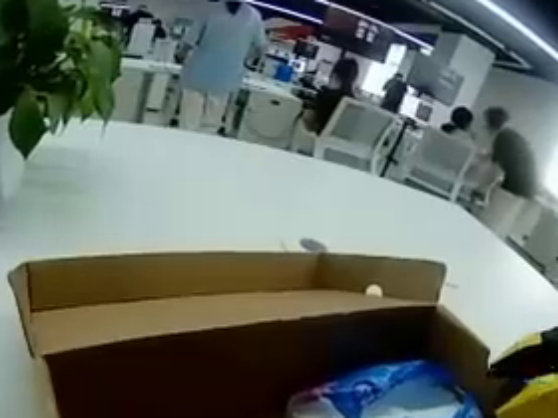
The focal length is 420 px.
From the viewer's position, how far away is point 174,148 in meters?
0.866

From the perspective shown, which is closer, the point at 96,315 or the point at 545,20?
the point at 96,315

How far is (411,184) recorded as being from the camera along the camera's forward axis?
3325mm

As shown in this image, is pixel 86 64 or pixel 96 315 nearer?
pixel 96 315

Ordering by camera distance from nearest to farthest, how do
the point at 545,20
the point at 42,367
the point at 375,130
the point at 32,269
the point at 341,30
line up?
the point at 42,367, the point at 32,269, the point at 375,130, the point at 341,30, the point at 545,20

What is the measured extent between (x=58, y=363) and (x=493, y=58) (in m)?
6.459

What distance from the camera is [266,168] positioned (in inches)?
35.49

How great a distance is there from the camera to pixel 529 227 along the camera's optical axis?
13.372 feet

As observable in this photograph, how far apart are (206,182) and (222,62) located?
2.123 metres

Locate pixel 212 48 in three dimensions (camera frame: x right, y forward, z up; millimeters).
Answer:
(-429, 2554, 1057)

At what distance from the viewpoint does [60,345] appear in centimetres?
17.2

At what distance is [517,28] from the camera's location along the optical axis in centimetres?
390.8

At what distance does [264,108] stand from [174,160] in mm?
2360

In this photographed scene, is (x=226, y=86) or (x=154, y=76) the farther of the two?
(x=154, y=76)

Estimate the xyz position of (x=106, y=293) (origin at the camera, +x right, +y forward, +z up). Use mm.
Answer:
(-140, 317, -60)

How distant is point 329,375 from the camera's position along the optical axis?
0.273 m

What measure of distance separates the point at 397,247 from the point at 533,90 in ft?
18.156

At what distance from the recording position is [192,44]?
2.584 metres

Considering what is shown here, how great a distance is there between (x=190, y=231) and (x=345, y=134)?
236.4 cm

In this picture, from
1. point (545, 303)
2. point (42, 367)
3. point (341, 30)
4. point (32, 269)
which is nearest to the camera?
point (42, 367)

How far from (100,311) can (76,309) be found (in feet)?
0.079

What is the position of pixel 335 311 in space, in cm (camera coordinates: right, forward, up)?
(3.8, 27.1, -6.8)

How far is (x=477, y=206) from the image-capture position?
3.335 m
